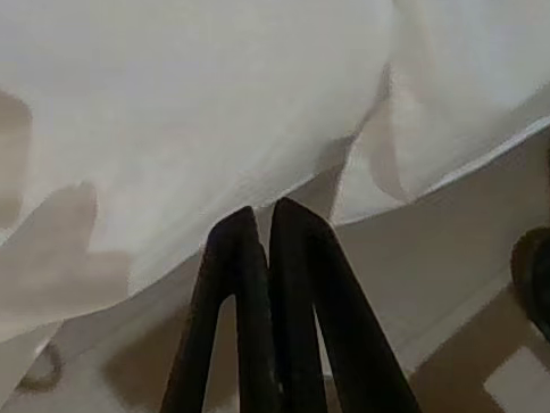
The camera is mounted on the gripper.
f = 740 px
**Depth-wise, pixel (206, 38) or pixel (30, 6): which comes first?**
pixel (30, 6)

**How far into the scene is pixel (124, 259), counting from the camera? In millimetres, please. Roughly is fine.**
316

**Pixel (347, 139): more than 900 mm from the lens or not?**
no

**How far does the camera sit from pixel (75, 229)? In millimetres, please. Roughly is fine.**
282

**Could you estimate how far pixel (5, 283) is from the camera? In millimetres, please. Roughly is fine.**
268

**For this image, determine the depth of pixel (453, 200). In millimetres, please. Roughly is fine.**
872

